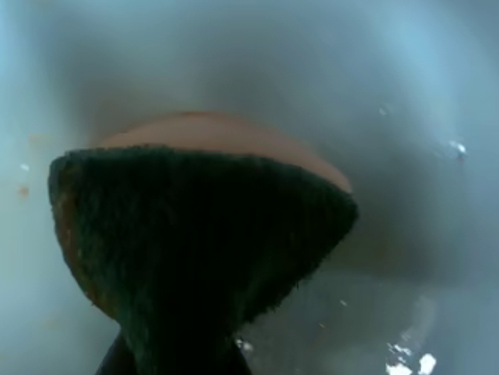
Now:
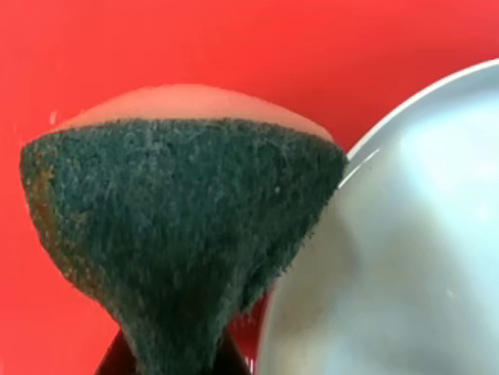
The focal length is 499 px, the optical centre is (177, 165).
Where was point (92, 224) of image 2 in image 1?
moved
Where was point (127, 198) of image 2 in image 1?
moved
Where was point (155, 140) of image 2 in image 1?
moved
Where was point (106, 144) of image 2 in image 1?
moved
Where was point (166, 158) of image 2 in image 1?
moved
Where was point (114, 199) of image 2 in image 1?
moved
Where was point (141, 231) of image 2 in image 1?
moved
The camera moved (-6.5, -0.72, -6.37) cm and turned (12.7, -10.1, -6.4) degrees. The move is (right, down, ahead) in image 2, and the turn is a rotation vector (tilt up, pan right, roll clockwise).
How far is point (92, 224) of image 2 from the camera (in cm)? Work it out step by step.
Same point in image 1: it moved, so can't triangulate
Depth ≈ 6.9 cm
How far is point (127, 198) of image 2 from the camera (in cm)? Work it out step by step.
Same point in image 1: it moved, so can't triangulate
Depth ≈ 6.9 cm
